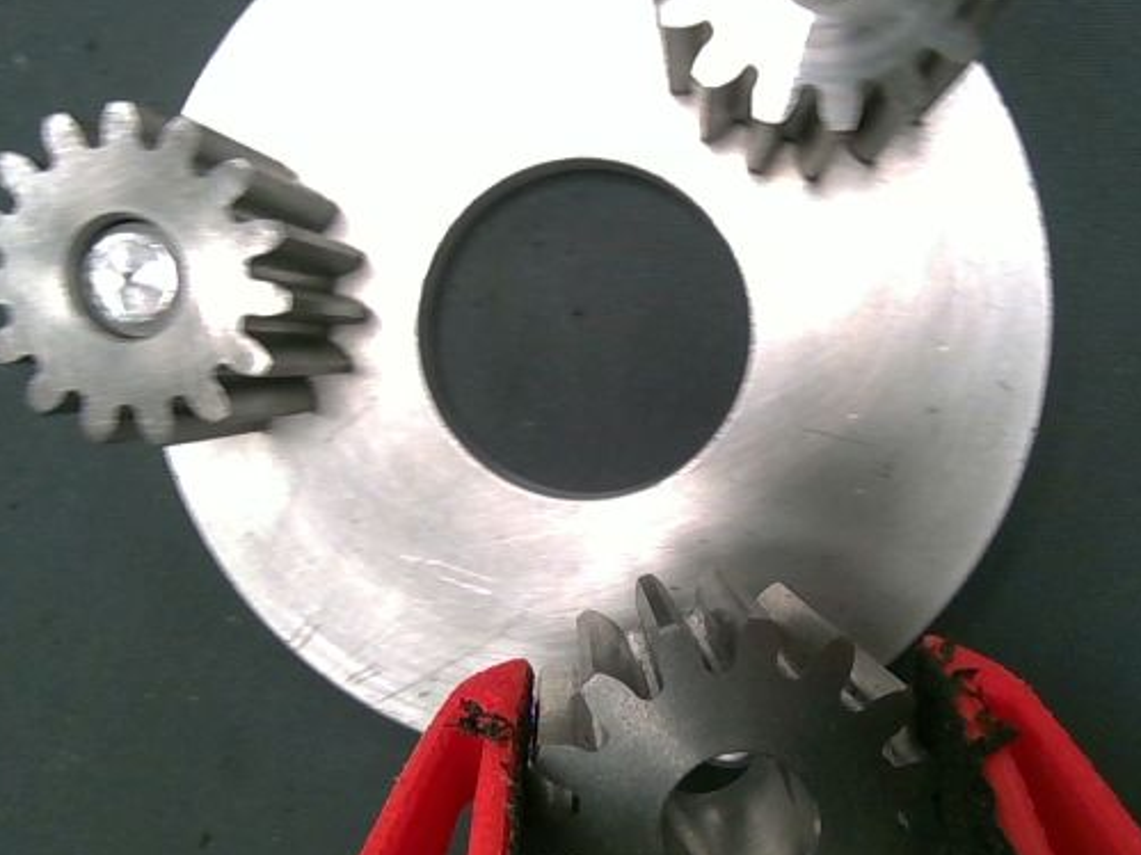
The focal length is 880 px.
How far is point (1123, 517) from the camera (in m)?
0.137
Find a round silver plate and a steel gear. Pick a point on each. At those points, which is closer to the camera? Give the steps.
Round silver plate: pixel (458, 51), depth ~ 12.7 cm
Steel gear: pixel (168, 273), depth ~ 10.7 cm
Compare the depths: 10.7 < 12.7
Closer to the camera: steel gear
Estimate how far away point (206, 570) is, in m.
0.142
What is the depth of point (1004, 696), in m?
0.081
